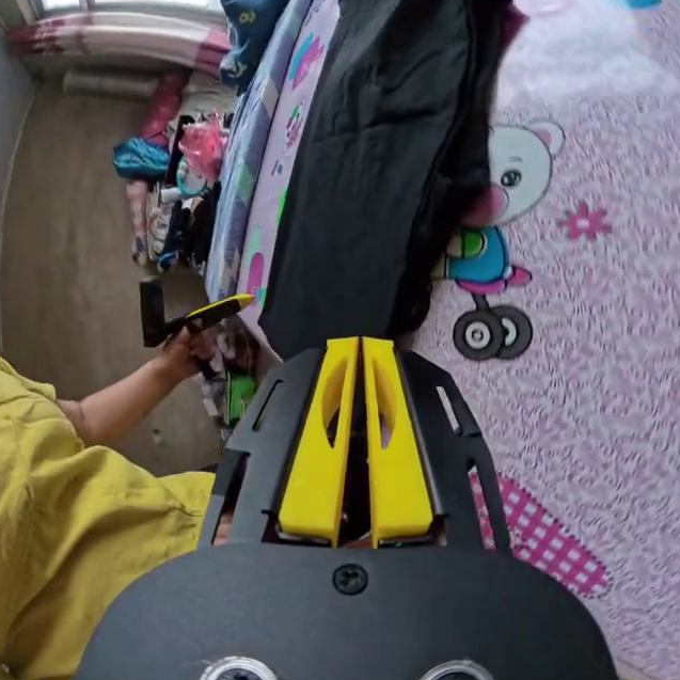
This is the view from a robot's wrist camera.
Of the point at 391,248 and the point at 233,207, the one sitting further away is the point at 233,207.
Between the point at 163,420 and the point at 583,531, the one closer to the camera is the point at 583,531.
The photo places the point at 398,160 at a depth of 24 cm.
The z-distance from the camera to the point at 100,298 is 224 cm.
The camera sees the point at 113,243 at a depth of 217 cm.
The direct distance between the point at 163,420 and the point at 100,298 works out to 137 cm.
